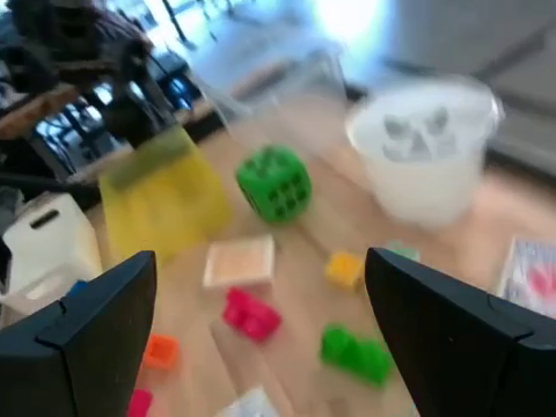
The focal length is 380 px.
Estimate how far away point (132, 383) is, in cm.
8.8
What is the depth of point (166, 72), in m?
2.426
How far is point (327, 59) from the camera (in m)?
0.530
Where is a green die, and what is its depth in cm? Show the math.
Location: (272, 177)
Edge pixels: (255, 153), (297, 214)
Apparent size = √((297 - 255)² + (214 - 153)²) = 74 px
Actual size ≈ 10.4 cm
Distance = focal length · actual size / apparent size = 380 · 10.4 / 74 = 53.4 cm
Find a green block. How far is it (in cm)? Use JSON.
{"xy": [355, 355], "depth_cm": 34.0}
